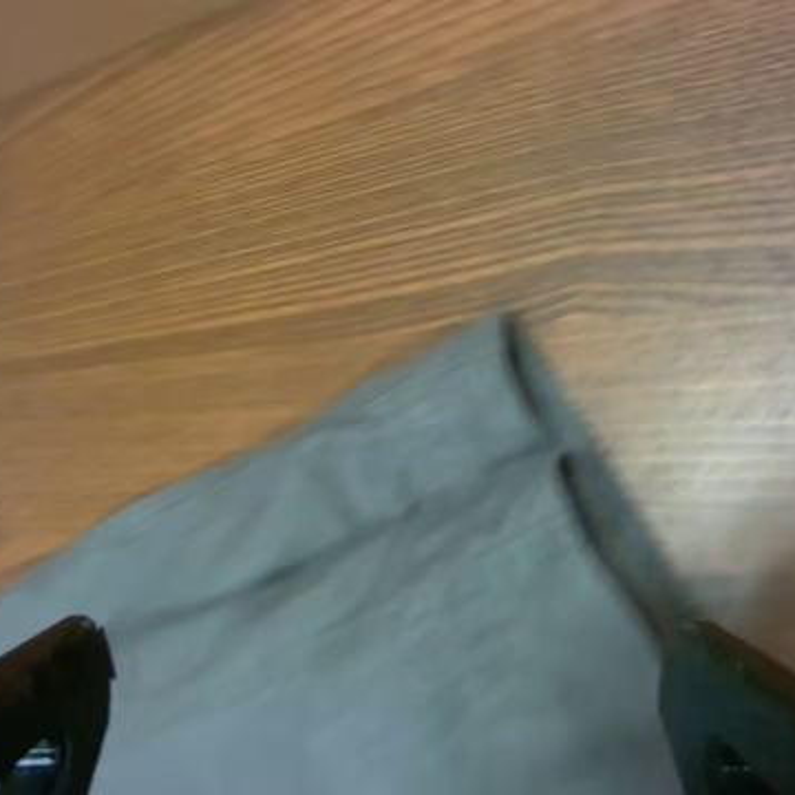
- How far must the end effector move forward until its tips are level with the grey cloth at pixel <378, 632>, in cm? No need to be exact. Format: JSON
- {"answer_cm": 12}
